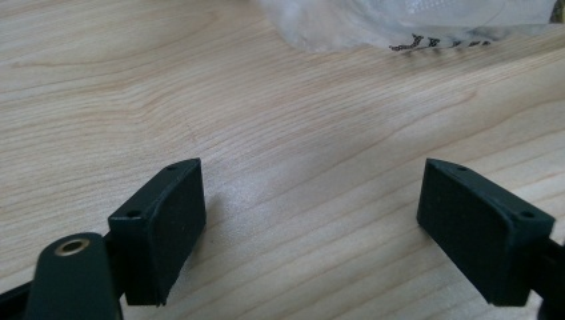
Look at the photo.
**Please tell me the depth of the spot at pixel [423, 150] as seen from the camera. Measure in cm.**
11.4 cm

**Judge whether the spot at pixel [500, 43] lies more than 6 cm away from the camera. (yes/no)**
Yes

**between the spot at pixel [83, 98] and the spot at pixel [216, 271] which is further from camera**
The spot at pixel [83, 98]

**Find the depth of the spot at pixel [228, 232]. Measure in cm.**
9.9 cm

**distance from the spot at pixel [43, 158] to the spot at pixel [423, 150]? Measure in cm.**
15.0 cm

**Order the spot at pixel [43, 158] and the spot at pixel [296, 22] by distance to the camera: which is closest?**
The spot at pixel [43, 158]

